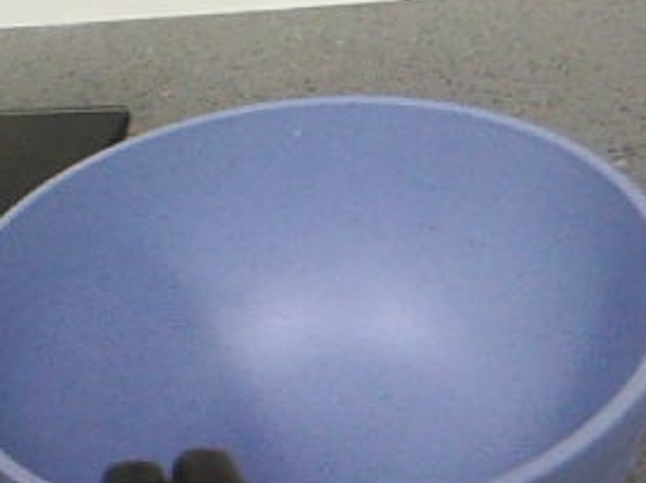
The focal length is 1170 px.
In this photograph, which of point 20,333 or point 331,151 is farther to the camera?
point 331,151

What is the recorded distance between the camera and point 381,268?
0.313m

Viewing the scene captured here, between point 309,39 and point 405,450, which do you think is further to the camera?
point 309,39

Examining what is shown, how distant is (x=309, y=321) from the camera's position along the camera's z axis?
0.314 metres

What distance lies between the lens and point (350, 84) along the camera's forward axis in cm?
46.7

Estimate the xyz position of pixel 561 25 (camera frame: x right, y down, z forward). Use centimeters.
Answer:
(9.5, -8.8, 48.9)

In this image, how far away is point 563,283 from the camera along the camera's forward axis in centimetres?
28.3

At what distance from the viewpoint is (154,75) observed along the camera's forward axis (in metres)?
0.496

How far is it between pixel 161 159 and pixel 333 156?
0.146 ft

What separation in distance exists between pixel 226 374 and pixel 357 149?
0.221ft

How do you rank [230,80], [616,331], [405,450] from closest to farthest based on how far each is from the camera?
[616,331] < [405,450] < [230,80]

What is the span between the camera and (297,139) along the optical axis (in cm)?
30.4

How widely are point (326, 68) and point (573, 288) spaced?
226mm

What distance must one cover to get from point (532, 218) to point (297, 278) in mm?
64

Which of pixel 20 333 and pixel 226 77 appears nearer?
pixel 20 333

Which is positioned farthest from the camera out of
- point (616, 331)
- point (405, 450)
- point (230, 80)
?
point (230, 80)

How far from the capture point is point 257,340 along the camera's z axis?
1.020 ft

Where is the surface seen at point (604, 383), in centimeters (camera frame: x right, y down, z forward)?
(5.8, 3.0, 25.7)

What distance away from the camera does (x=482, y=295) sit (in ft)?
0.994

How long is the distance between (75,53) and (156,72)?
5.2cm

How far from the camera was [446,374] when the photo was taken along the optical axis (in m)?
0.299

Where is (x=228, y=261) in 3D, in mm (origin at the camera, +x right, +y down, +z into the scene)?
(-25, 5, 309)

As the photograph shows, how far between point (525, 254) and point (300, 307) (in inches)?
2.38
